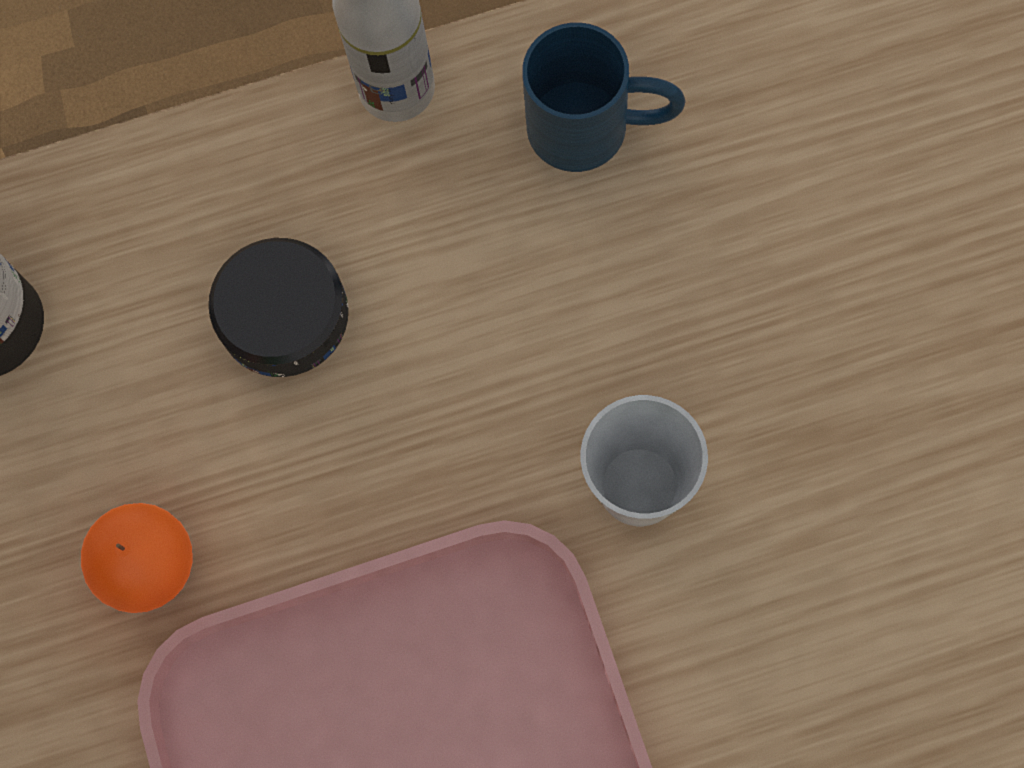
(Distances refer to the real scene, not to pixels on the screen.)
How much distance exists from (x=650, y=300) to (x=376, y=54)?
232 mm

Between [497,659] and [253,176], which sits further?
[253,176]

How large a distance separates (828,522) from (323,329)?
334 mm

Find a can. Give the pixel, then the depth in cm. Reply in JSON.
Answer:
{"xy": [278, 307], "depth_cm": 98.0}

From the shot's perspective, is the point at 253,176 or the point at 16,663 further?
the point at 253,176

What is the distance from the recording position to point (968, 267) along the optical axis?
1.004 metres

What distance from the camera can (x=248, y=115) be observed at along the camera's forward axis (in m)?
1.057

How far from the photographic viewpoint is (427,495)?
0.978m

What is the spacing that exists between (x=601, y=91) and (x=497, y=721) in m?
0.418

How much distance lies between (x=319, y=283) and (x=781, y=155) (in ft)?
1.033

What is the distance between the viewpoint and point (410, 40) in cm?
96.3

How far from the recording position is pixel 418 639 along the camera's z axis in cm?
95.0

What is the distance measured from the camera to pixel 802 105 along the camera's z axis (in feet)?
3.416

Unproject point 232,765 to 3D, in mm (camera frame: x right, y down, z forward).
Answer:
(-167, 228, 933)

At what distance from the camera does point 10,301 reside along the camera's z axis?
37.91 inches

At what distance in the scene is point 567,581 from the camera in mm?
956

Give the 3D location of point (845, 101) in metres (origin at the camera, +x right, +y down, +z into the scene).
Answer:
(0.222, -0.188, 1.041)
